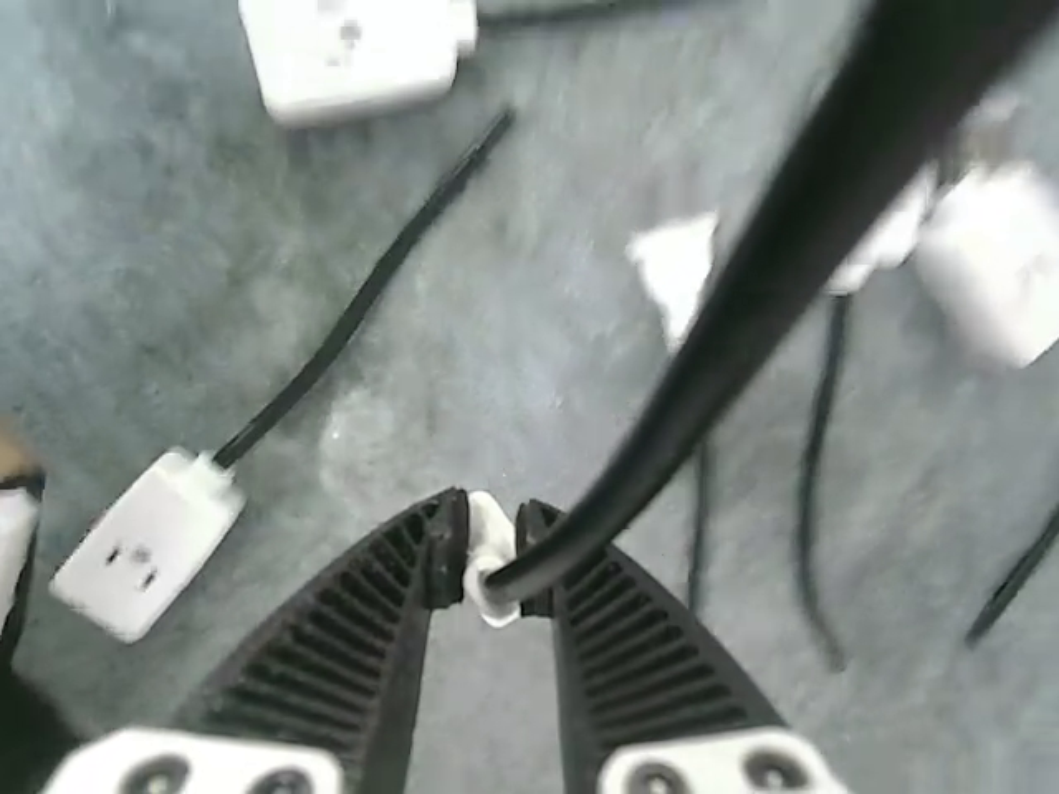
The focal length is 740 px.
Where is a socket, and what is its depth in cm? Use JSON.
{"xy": [356, 50], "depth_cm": 18.6}
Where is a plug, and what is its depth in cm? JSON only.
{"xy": [483, 543], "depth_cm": 12.8}
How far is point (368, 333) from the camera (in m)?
0.221
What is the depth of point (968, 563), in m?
0.240
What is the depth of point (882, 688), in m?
0.254
